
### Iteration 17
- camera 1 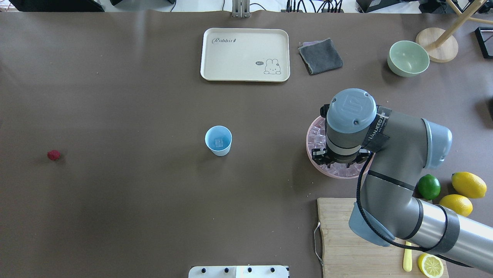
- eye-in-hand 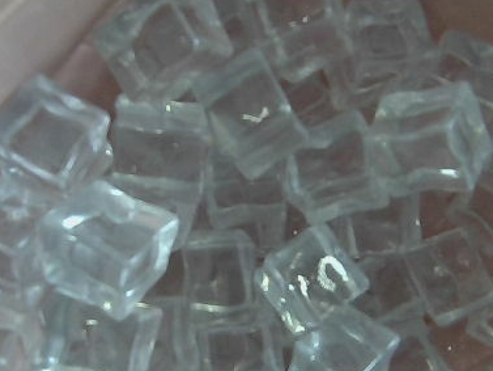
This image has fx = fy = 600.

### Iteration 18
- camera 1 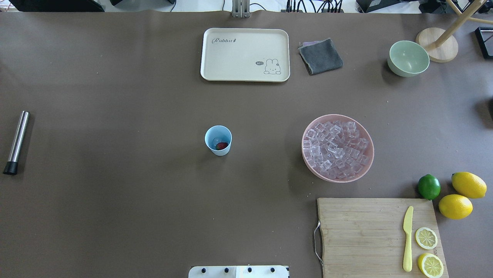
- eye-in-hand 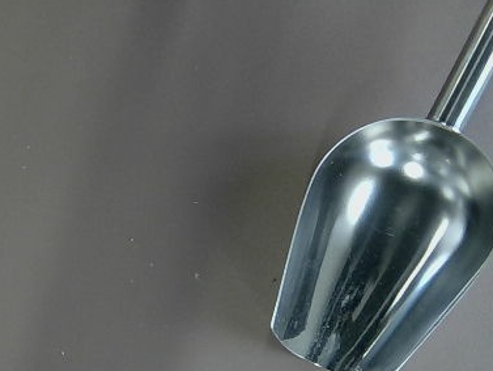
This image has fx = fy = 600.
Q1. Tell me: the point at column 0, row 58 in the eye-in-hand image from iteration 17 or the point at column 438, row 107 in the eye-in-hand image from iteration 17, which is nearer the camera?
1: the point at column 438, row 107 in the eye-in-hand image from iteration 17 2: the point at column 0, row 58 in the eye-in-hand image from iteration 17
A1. 2: the point at column 0, row 58 in the eye-in-hand image from iteration 17

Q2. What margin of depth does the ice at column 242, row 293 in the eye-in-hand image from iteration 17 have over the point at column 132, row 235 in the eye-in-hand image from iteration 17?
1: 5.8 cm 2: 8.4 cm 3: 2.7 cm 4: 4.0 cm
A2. 3: 2.7 cm

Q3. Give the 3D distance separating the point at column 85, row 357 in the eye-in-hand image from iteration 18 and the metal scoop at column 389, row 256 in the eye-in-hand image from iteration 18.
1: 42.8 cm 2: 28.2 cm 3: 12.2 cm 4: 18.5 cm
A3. 4: 18.5 cm

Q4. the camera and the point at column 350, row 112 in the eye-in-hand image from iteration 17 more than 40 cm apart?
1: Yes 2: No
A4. 2: No

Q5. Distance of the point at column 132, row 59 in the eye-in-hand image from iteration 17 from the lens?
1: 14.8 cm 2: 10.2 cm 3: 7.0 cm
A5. 1: 14.8 cm

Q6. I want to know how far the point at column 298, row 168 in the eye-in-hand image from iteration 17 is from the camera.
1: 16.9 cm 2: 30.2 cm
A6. 1: 16.9 cm

